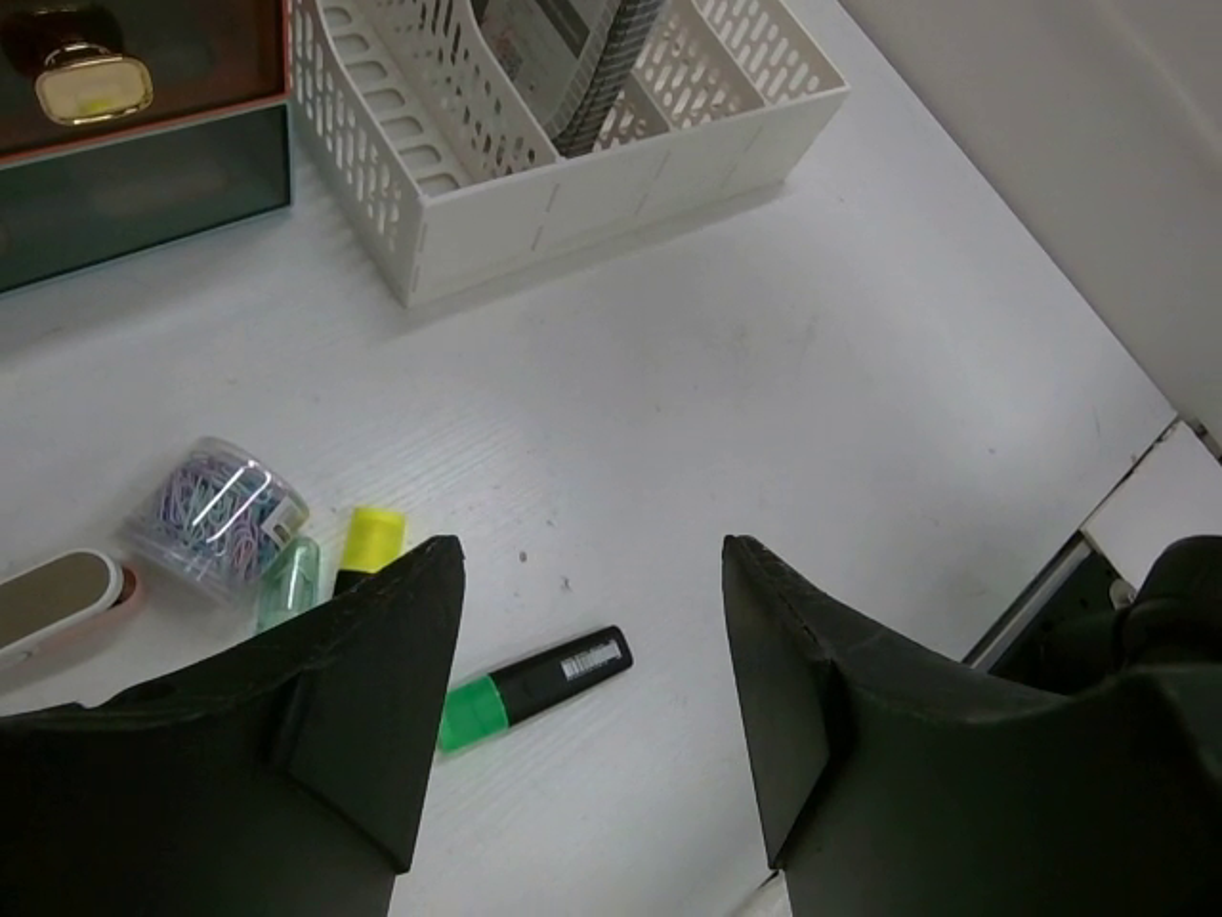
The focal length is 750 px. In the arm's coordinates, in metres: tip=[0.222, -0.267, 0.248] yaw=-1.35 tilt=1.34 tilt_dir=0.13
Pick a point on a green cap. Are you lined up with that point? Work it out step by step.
Green cap: pixel (472, 715)
Going straight down, the gripper lands at: (438, 704)
Error right in the image ≈ 0.015 m
Error up in the image ≈ -0.005 m
Image right, in the arm's axes = (cos(yaw), sin(yaw)) = (cos(-1.35), sin(-1.35)) = (0.219, -0.976)
Image up, in the arm's axes = (-sin(yaw), cos(yaw)) = (0.976, 0.219)
Move = error right × image right + error up × image up = 0.015 × (0.219, -0.976) + (-0.005) × (0.976, 0.219) = (-0.002, -0.016) m
Target = tip + move = (0.222, -0.267) + (-0.002, -0.016) = (0.220, -0.283) m
Length of the move = √((-0.002)² + (-0.016)²) = 0.016 m
Lined up (within 0.02 m)? 0.016 < 0.02, so yes
